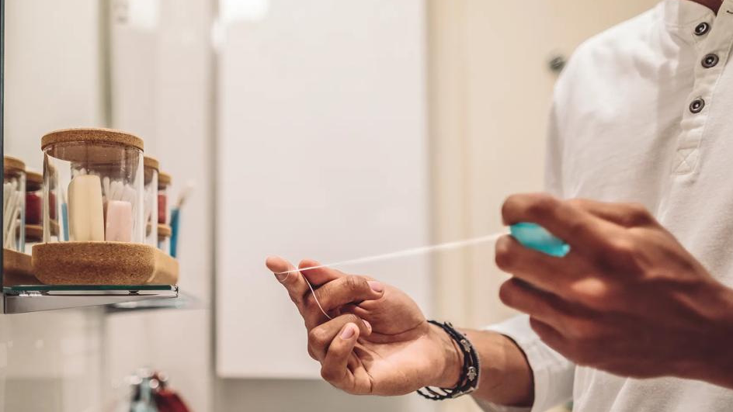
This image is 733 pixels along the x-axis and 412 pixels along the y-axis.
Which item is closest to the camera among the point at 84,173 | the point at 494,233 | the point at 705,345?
the point at 705,345

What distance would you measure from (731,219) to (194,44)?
1085 mm

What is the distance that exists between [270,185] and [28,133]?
647 mm

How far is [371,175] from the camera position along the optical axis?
3.95 feet

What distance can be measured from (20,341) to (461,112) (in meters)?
0.96

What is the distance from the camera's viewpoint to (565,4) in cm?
124

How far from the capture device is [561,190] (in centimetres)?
74

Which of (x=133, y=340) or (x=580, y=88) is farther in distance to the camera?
(x=133, y=340)

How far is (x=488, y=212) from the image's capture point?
1.28 meters

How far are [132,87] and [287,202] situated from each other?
363 millimetres

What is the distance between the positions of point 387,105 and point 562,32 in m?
0.41

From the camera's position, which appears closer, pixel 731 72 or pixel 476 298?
pixel 731 72

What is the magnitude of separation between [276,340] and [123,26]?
2.07ft

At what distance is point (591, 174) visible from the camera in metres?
0.63

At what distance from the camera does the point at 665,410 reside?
53cm

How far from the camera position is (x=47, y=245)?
50 centimetres

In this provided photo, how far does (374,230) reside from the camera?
3.92ft

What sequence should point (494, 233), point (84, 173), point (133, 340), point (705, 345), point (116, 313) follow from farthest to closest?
point (494, 233) → point (133, 340) → point (116, 313) → point (84, 173) → point (705, 345)

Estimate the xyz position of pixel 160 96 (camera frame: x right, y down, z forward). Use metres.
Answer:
(-0.40, -0.21, 1.16)

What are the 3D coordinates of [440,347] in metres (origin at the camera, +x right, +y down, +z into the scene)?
(0.07, 0.14, 0.57)

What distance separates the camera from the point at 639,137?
584mm

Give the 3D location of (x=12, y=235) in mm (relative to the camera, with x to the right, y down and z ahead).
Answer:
(-314, 26, 538)
